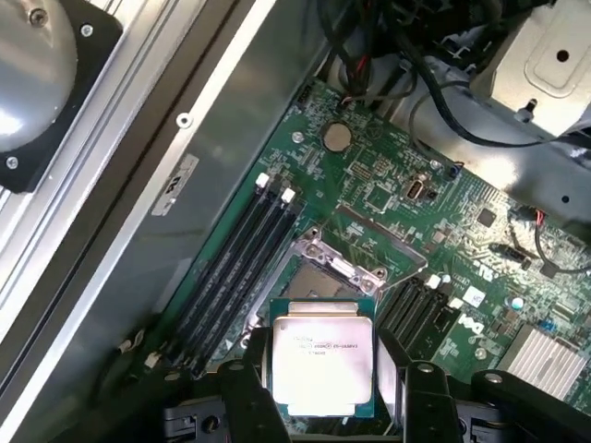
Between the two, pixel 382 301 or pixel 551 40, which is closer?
pixel 551 40

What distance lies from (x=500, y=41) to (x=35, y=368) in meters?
0.258

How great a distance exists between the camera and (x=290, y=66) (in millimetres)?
216

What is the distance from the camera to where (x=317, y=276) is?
25.9 cm

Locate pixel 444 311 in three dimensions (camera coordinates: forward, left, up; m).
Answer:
(0.250, -0.103, -0.059)

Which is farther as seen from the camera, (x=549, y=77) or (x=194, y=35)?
(x=549, y=77)

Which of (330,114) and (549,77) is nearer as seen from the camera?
(549,77)

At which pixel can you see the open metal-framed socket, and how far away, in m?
(333, 272), 0.259 m

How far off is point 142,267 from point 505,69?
203mm

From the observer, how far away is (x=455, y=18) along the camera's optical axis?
0.212 meters

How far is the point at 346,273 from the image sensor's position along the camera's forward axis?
0.256m

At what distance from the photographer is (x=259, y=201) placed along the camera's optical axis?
0.864 feet

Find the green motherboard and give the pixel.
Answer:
(396,199)

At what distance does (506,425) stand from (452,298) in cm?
16.6

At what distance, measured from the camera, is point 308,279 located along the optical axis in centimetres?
25.9

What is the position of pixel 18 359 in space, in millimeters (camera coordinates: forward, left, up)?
(115, 89, -43)

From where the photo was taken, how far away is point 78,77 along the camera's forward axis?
28.6 cm

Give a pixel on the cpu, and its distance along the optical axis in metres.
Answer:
(323, 359), 0.133 metres

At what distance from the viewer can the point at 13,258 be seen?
297 mm

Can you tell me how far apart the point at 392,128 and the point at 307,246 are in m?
0.106
